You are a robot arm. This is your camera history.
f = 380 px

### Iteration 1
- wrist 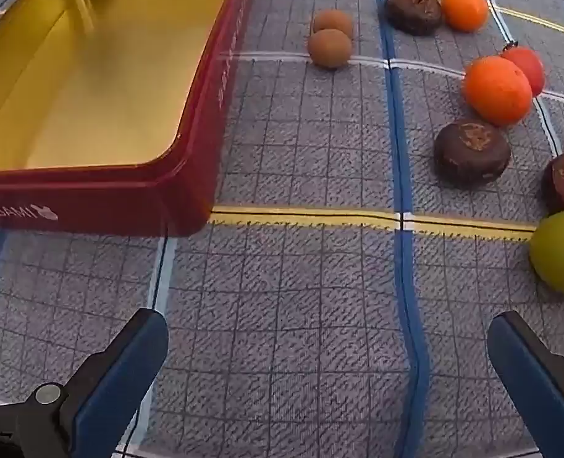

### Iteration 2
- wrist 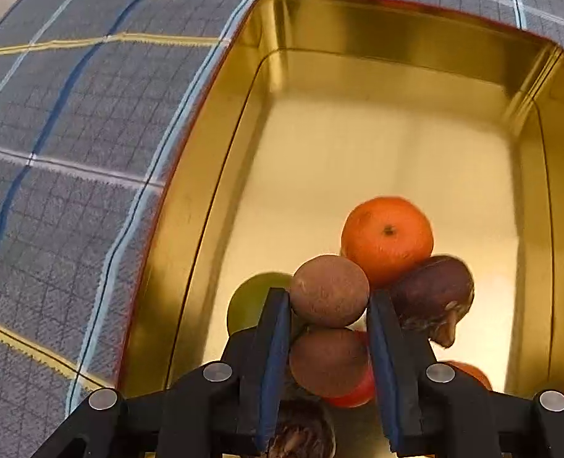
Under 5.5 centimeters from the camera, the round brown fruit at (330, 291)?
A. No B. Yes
A.
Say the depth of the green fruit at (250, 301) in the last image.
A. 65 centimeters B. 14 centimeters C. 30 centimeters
B.
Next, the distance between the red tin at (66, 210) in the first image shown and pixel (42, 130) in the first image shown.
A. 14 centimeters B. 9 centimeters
B.
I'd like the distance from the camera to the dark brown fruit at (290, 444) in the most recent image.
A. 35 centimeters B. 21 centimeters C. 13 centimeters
C.
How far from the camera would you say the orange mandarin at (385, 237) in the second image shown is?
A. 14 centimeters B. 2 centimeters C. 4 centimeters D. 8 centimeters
A.
